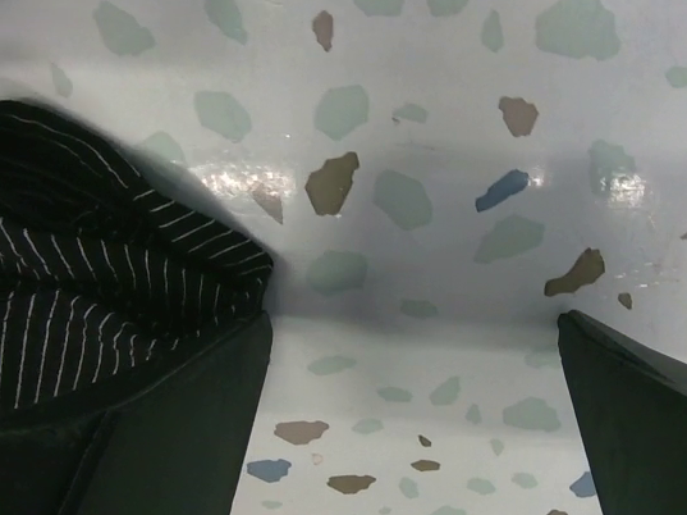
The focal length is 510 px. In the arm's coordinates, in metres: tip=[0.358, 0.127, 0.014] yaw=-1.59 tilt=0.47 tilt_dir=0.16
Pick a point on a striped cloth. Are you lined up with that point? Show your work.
Striped cloth: pixel (117, 277)
Going straight down, the gripper lands at: (412, 311)
Gap right in the image ≈ -0.088 m
Gap up in the image ≈ 0.011 m
Image right, in the arm's axes = (cos(yaw), sin(yaw)) = (cos(-1.59), sin(-1.59)) = (-0.019, -1.000)
Image up, in the arm's axes = (-sin(yaw), cos(yaw)) = (1.000, -0.019)
Move = gap right * image right + gap up * image up = -0.088 * (-0.019, -1.000) + 0.011 * (1.000, -0.019) = (0.013, 0.088) m
Target = tip + move = (0.358, 0.127) + (0.013, 0.088) = (0.371, 0.215) m
Length of the move = sqrt(0.013^2 + 0.088^2) = 0.089 m
Lined up (within 0.02 m)? 0.089 >= 0.02, so no
